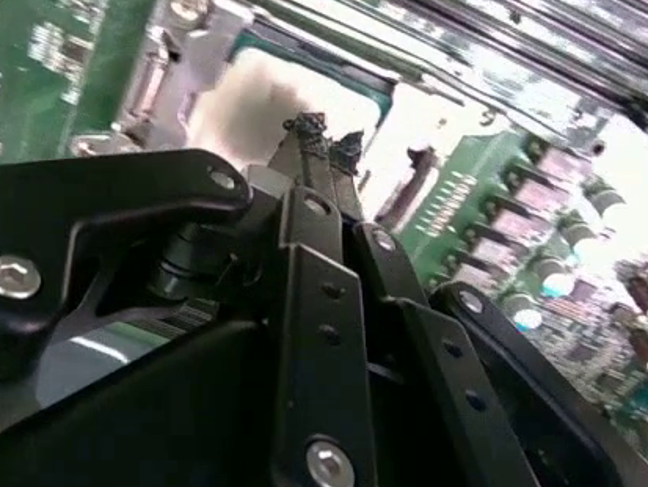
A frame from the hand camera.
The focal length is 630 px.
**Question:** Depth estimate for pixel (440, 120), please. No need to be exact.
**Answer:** about 16 centimetres

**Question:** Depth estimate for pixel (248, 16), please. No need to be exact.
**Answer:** about 14 centimetres

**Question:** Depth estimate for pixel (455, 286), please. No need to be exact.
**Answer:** about 13 centimetres

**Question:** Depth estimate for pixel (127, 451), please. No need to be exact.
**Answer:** about 6 centimetres

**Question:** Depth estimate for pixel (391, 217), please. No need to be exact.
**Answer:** about 18 centimetres

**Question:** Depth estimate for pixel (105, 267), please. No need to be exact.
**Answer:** about 9 centimetres

